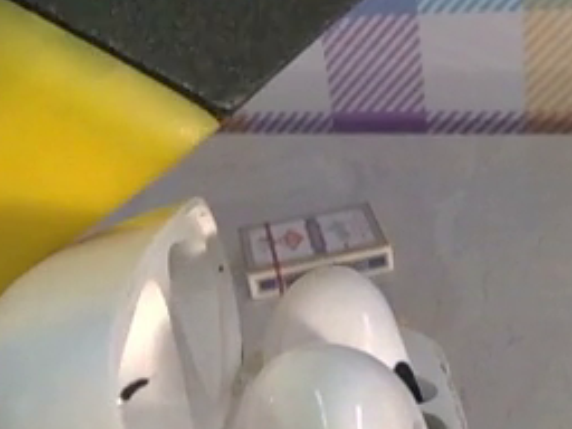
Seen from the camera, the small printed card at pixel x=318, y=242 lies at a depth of 54.3 centimetres.
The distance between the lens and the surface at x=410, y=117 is 78.8 centimetres.
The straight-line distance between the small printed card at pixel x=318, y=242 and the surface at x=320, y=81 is 29.5 centimetres.
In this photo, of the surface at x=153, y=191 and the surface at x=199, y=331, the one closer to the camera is the surface at x=199, y=331.
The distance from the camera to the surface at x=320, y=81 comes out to 80.3 centimetres.
